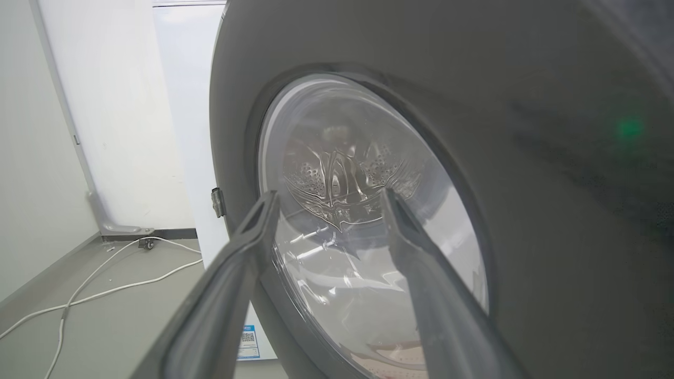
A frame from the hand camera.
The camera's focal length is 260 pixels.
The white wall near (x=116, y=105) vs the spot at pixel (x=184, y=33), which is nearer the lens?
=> The spot at pixel (x=184, y=33)
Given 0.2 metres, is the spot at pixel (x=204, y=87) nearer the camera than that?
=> No
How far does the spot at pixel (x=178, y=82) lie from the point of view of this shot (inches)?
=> 14.6 inches
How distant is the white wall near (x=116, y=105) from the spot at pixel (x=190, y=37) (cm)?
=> 84.4 centimetres
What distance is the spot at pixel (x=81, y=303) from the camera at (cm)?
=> 80.3 centimetres
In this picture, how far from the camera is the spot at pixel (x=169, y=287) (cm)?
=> 87.8 centimetres
